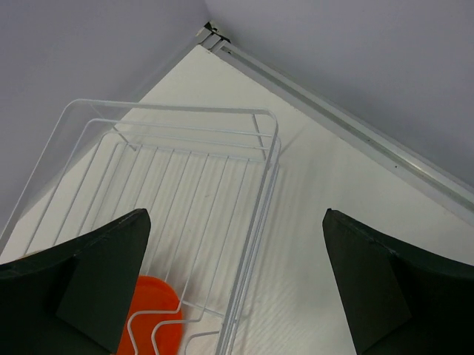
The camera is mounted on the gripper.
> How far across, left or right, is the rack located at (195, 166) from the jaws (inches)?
left: 2.3 inches
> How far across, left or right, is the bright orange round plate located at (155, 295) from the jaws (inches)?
left: 3.8 inches
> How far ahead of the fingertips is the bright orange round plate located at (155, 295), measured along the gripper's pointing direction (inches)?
approx. 1.6 inches
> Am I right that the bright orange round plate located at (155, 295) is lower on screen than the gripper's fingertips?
yes
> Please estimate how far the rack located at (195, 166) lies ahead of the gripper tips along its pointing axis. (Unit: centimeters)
approx. 21.3 centimeters
